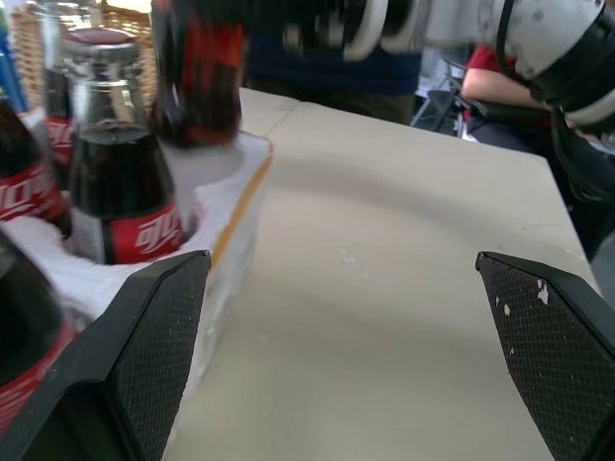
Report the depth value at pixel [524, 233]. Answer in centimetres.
42.5 centimetres
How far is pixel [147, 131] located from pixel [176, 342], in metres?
0.124 metres
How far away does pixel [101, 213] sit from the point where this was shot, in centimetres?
17.4 centimetres
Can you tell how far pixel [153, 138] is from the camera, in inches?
7.0 inches
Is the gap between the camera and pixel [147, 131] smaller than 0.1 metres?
no
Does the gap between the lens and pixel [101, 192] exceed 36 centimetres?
no
